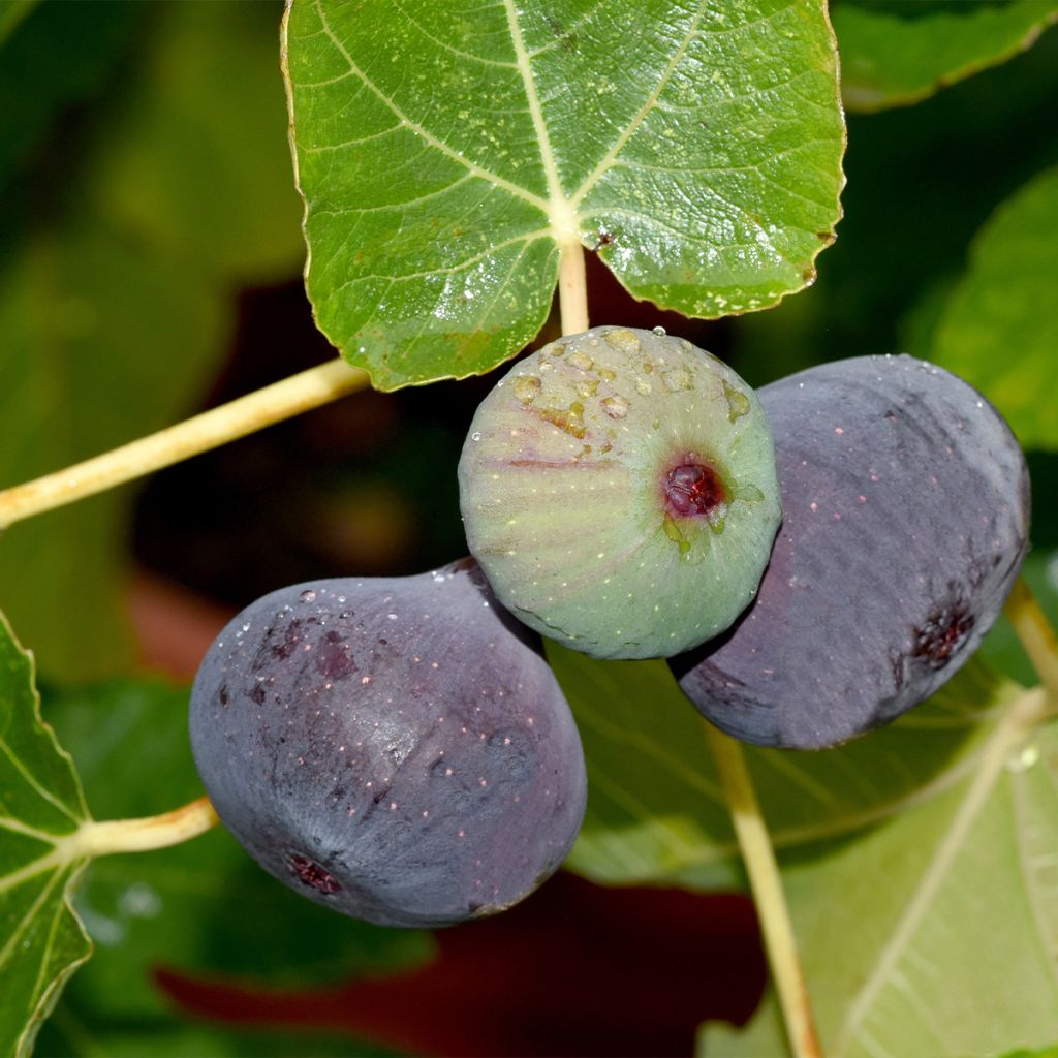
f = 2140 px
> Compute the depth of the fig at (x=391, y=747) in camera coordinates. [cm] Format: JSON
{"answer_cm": 24.9}
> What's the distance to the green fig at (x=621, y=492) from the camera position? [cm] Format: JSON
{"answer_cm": 23.5}
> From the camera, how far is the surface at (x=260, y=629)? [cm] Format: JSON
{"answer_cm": 26.2}
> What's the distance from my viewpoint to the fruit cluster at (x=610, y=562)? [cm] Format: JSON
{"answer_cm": 23.6}
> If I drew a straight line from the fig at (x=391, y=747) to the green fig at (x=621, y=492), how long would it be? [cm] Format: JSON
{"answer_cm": 4.2}
